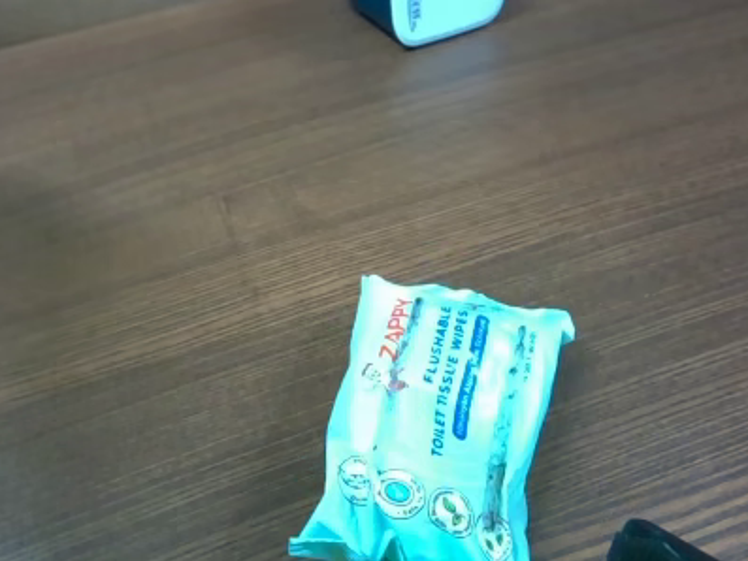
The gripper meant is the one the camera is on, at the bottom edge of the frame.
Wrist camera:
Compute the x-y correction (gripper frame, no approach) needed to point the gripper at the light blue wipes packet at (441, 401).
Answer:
right: 4.5 cm, down: 2.9 cm
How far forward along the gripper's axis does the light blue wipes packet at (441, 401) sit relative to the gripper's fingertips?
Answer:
around 9.2 cm
